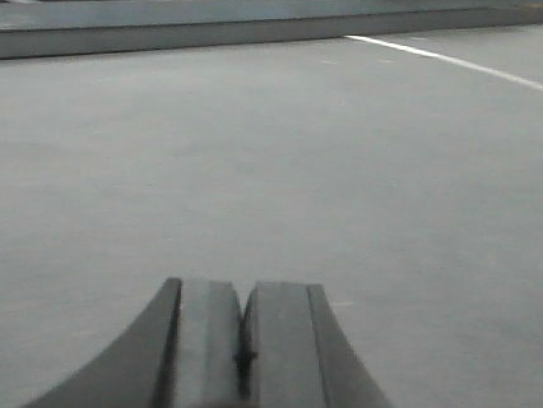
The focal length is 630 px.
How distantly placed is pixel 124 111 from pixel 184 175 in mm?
207

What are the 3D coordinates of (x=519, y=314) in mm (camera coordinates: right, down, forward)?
(150, 67, 399)

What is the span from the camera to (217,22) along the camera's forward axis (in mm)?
1106

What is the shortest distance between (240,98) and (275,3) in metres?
0.415

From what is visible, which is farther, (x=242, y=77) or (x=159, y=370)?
(x=242, y=77)

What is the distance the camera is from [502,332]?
1.246 ft

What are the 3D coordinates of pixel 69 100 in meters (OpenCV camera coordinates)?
(-0.253, -0.130, 0.772)

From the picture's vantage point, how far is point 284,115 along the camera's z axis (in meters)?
0.760

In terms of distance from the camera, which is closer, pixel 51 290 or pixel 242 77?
pixel 51 290

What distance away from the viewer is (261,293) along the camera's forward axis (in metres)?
0.113

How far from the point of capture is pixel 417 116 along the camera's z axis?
2.575ft

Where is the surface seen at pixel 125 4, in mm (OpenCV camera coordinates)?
(-240, -328, 1018)

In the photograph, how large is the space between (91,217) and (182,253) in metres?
0.091

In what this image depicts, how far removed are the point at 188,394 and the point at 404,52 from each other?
1.113 m

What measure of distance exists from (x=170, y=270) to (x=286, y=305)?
0.314 metres

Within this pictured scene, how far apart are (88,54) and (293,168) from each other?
1.869 feet

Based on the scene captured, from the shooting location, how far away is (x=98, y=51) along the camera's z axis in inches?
40.37

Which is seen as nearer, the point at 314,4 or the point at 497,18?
the point at 314,4

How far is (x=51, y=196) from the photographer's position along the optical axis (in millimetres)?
511

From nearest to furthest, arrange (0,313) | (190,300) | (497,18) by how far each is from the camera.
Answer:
(190,300)
(0,313)
(497,18)

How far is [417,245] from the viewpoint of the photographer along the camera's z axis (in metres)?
0.475

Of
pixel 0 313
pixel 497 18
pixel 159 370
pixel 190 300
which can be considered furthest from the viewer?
pixel 497 18

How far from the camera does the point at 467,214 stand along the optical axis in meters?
0.530
